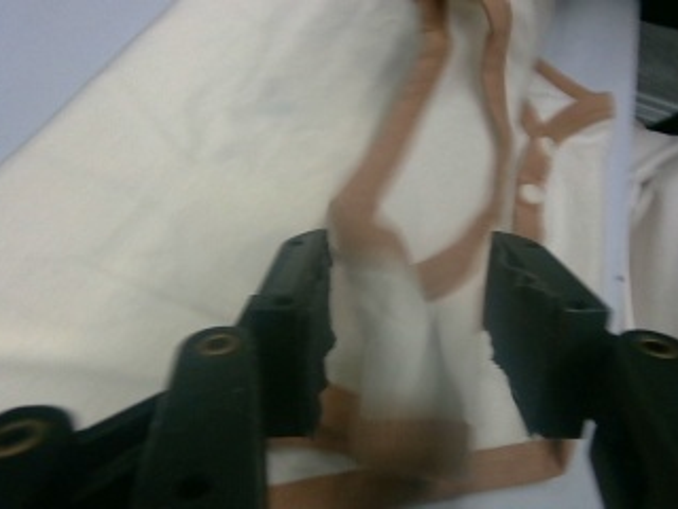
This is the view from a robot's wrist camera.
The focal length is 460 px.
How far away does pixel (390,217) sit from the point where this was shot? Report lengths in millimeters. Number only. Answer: 164
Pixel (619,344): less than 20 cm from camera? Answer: Yes.
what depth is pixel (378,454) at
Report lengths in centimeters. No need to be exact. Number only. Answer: 12
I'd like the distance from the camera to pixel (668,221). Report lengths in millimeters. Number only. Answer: 202
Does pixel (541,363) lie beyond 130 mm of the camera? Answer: No.
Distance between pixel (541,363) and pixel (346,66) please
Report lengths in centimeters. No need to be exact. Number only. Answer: 17
